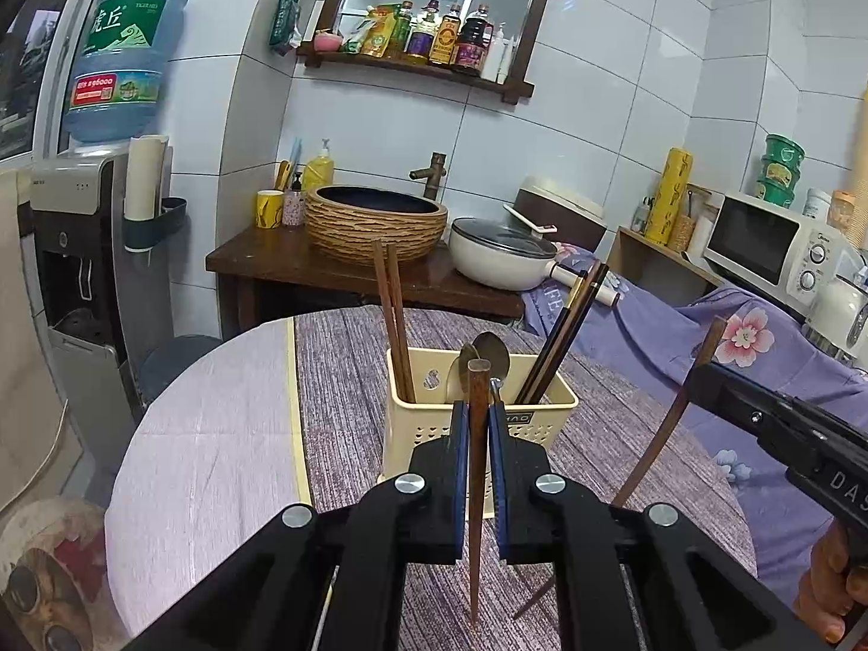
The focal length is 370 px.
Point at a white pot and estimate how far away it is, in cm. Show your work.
Position in the image: (497, 255)
Endpoints: (449, 240), (548, 273)
Size in the image = √((548 - 449)² + (273 - 240)²) = 104 px
True size ≈ 25.7 cm
Depth = focal length × true size / size in the image = 370 × 25.7 / 104 = 91.4 cm
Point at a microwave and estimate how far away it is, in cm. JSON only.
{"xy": [766, 248], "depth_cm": 77.3}
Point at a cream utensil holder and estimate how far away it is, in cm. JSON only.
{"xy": [424, 420], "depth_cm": 23.6}
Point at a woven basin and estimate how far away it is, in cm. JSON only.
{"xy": [348, 218], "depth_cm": 75.4}
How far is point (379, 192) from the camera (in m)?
1.06
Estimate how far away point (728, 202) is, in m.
0.91
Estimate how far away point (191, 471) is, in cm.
25.5
